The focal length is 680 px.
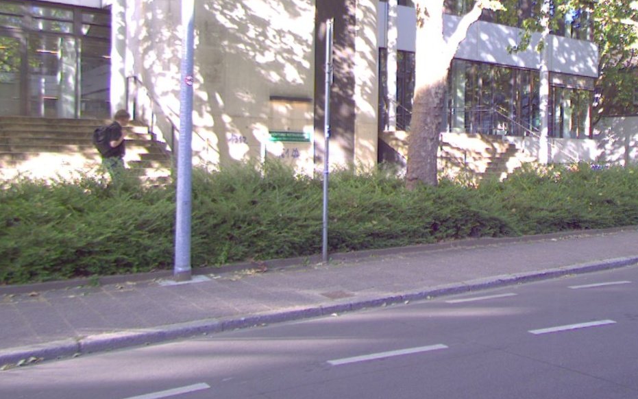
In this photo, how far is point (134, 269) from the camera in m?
8.36

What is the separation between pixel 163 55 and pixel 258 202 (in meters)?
8.54

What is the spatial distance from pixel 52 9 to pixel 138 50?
602cm

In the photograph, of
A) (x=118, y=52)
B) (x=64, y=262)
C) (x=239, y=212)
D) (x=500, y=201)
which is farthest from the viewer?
(x=118, y=52)

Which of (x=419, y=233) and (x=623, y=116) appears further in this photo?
(x=623, y=116)

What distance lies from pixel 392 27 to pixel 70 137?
33.4 ft

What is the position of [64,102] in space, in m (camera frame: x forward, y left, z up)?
(21.06, 7.33, 2.77)

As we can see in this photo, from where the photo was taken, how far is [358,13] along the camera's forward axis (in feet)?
63.0

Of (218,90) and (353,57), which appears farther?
(353,57)

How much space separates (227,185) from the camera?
413 inches

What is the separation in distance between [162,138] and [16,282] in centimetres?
981

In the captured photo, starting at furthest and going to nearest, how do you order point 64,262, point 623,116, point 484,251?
point 623,116, point 484,251, point 64,262

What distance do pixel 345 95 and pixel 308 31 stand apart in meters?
1.99

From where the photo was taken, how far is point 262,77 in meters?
17.8

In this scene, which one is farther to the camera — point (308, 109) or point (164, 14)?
point (308, 109)

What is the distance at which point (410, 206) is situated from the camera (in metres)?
10.7

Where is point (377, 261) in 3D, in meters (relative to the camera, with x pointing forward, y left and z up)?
(9.42, -0.82, -0.82)

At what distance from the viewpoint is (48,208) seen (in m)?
8.50

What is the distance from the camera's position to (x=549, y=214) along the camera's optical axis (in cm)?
1214

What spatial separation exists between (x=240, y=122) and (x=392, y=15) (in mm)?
6623

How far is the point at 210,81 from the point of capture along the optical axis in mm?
17123

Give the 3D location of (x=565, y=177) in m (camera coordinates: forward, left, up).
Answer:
(14.49, -5.44, 0.46)

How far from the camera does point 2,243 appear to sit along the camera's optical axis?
7883 mm
